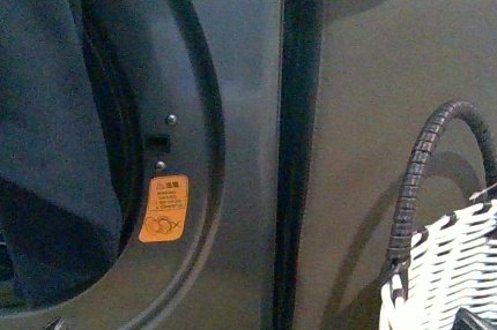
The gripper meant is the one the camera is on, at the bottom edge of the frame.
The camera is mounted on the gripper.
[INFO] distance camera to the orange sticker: 37.6 cm
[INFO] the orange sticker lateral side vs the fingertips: left
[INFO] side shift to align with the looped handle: 13.5 cm to the right
